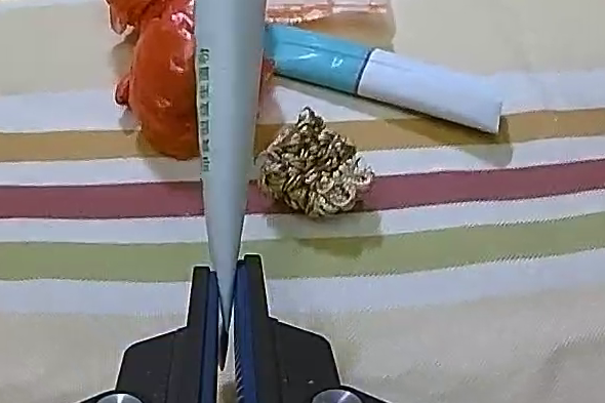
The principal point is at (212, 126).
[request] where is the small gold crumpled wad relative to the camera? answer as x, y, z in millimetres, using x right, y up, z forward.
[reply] (22, -11, 165)
